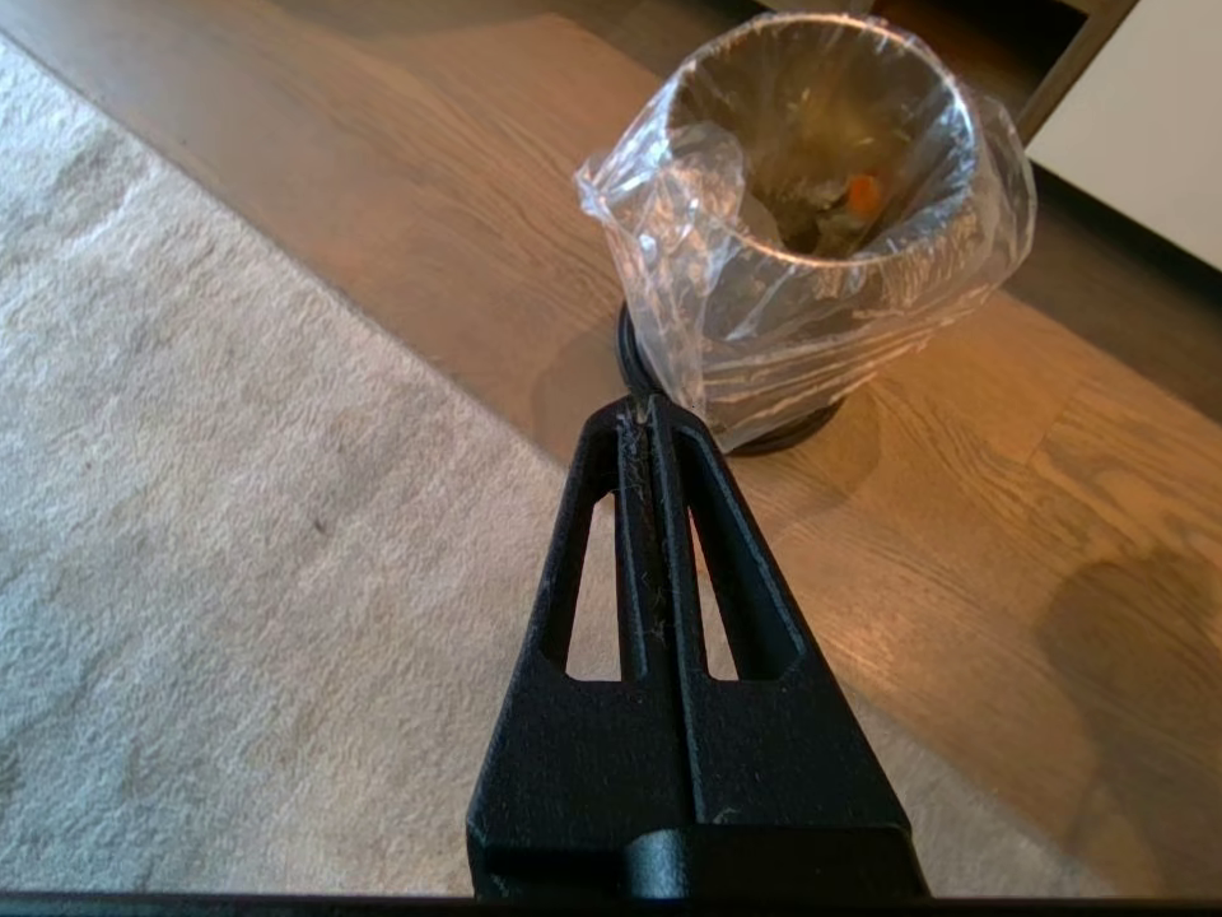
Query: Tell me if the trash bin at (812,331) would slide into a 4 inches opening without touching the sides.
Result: no
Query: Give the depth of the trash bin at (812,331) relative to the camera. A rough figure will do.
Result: 20 inches
